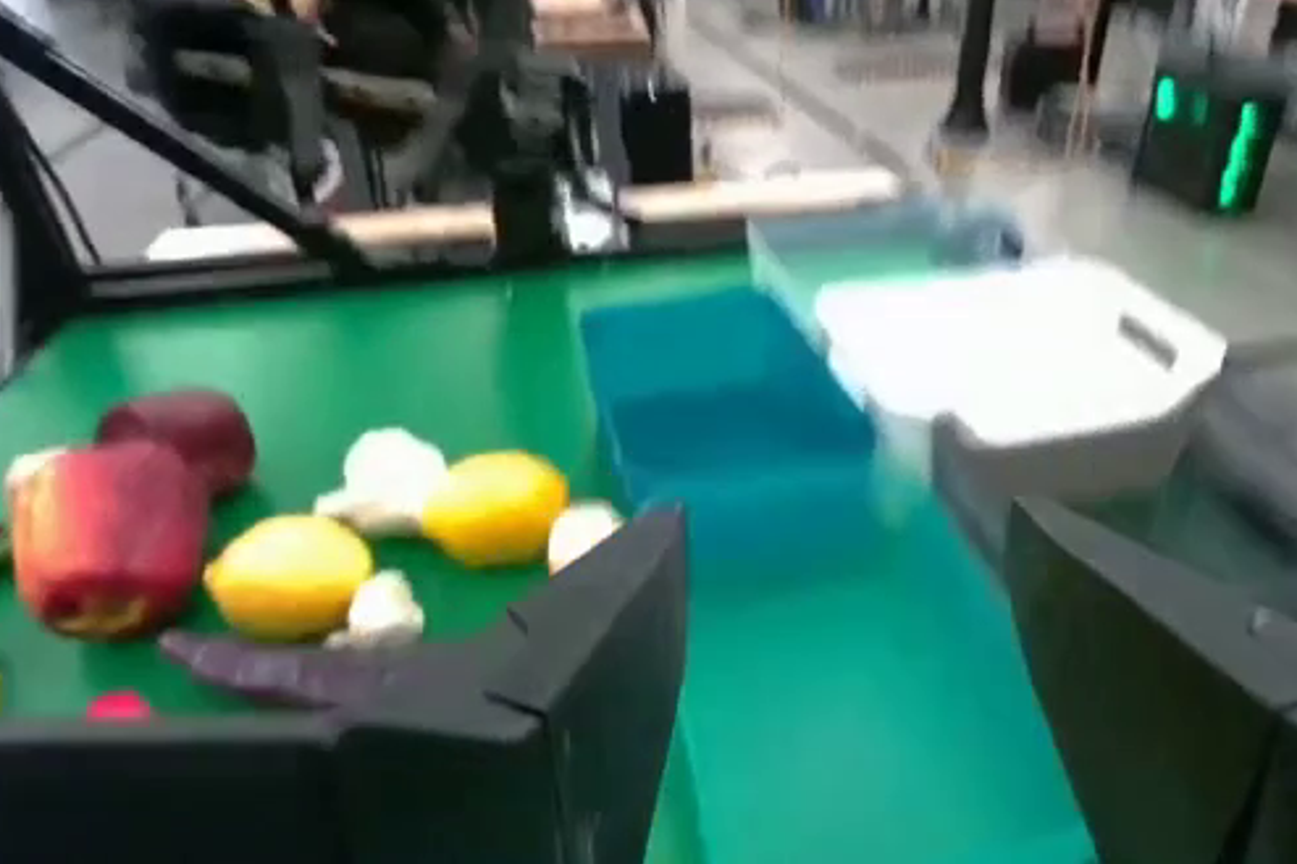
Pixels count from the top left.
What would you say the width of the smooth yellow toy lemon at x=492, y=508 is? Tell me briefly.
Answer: roughly 56mm
